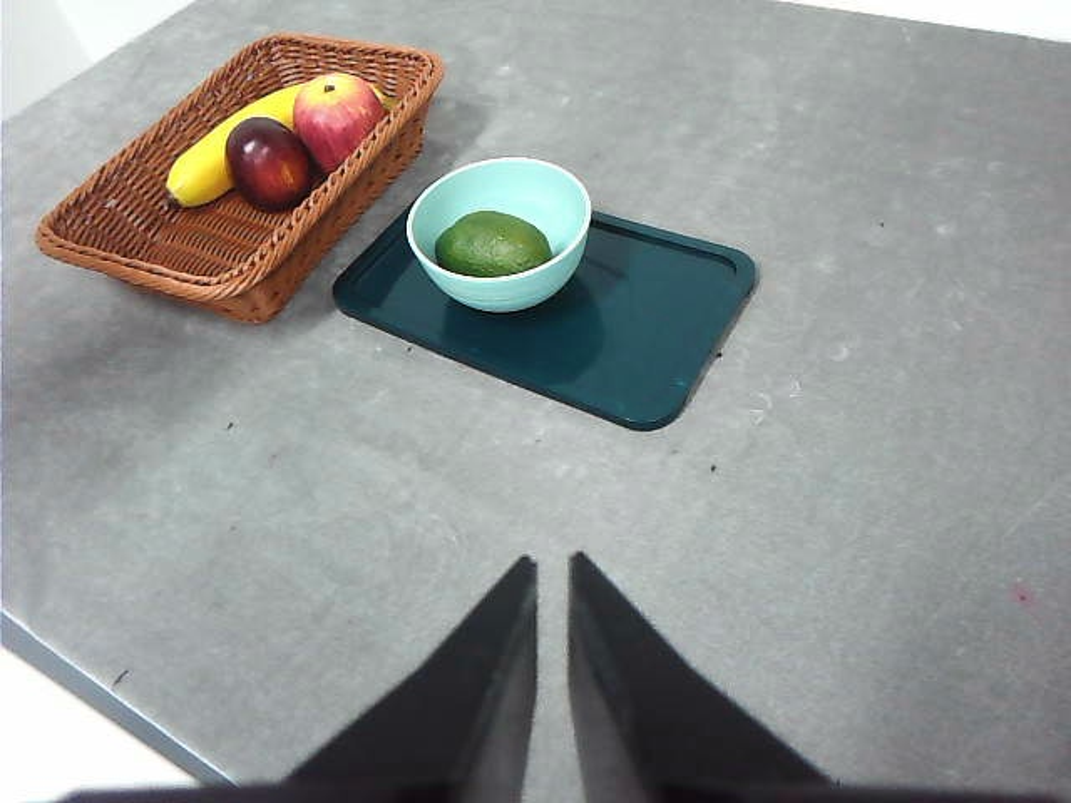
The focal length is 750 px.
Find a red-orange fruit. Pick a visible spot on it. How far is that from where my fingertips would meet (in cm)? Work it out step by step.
Where the fingertips would meet: pixel (555, 580), depth ≈ 12.3 cm
Red-orange fruit: pixel (337, 117), depth ≈ 56.0 cm
Forward = object depth - fingertip depth = 56.0 - 12.3 = 43.7 cm
Right of the fingertips ≈ -15.8 cm
Down from the fingertips ≈ -23.8 cm
Distance = √(forward² + right² + down²) = √(43.7² + (-15.8)² + (-23.8)²) = 52.2 cm
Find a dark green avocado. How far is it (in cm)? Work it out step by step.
Location: (494, 246)
Opposite edges: (435, 244), (548, 244)
Size in the image = 548 - 435 = 113 px
Actual size ≈ 7.5 cm
Depth = focal length · actual size / size in the image = 750 · 7.5 / 113 = 49.8 cm
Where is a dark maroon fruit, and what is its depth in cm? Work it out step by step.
Location: (270, 163)
Opposite edges: (236, 183), (301, 143)
Size in the image = √((301 - 236)² + (183 - 143)²) = 76 px
Actual size ≈ 5.7 cm
Depth = focal length · actual size / size in the image = 750 · 5.7 / 76 = 56.2 cm
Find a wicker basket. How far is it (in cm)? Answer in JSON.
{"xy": [159, 235], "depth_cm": 58.9}
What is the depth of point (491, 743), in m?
0.08
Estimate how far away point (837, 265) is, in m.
0.52
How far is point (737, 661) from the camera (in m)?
0.36
